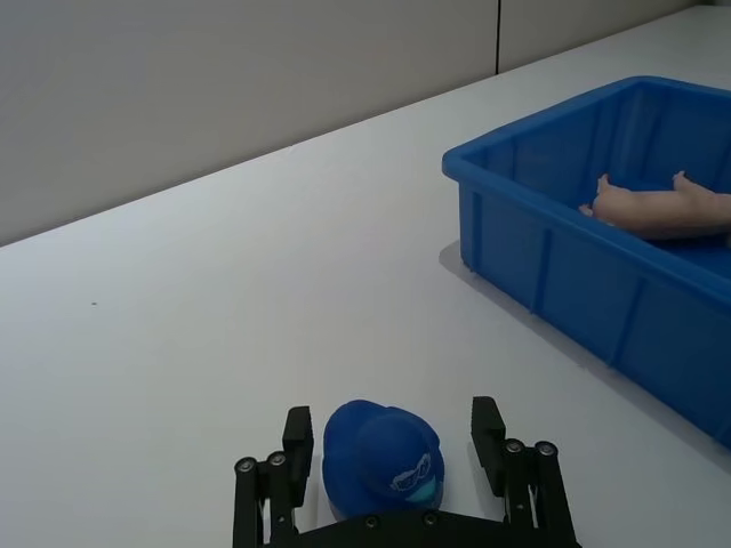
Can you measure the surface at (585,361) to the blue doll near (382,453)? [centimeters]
Straight line: 12.2 centimeters.
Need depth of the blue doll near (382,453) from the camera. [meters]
The depth is 0.150 meters.
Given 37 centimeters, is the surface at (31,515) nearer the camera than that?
Yes
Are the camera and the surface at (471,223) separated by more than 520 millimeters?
No
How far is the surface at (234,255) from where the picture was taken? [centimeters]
Somewhere near 32.1 centimeters.
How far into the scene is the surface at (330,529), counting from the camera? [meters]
Maybe 0.128 meters.
